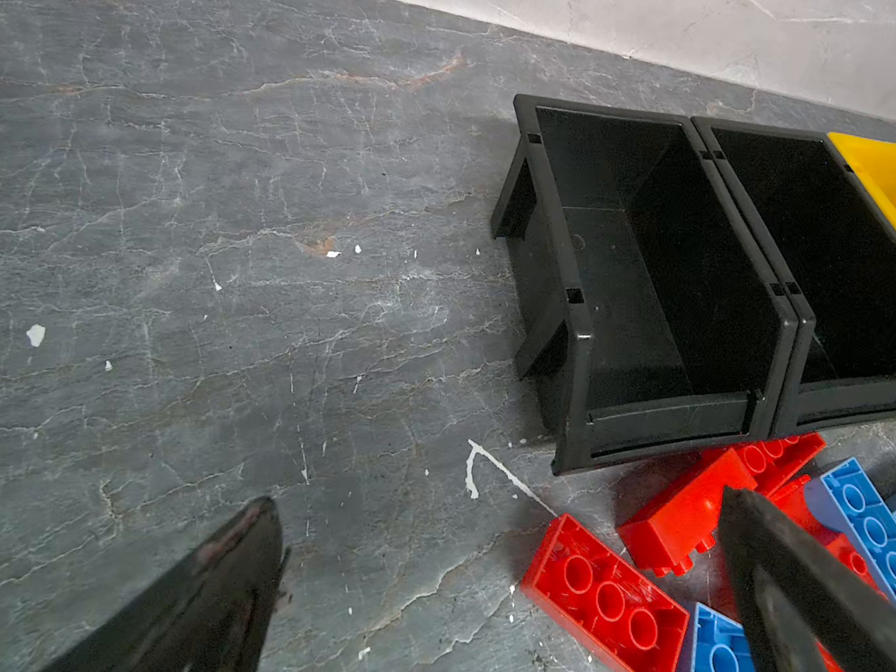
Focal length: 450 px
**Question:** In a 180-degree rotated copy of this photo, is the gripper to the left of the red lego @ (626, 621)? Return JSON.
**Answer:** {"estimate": "no"}

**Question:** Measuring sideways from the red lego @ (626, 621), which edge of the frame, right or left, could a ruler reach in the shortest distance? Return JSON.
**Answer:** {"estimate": "right"}

